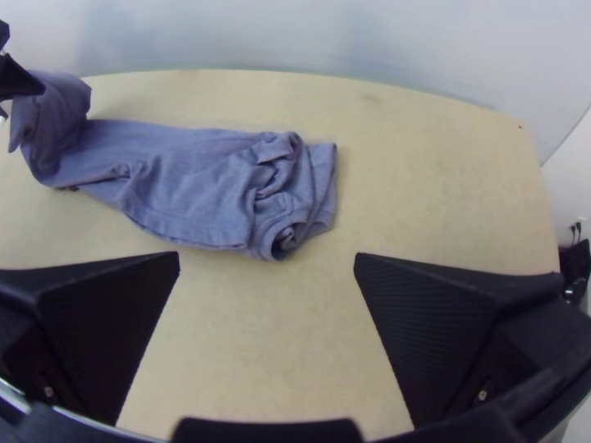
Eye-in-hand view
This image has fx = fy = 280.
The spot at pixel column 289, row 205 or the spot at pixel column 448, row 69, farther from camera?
The spot at pixel column 448, row 69 lies farther out.

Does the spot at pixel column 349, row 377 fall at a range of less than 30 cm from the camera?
Yes.

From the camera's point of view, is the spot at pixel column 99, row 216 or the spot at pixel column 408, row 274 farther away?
Looks like the spot at pixel column 99, row 216.

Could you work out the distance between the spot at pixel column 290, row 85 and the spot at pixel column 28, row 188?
Roughly 49.4 cm.

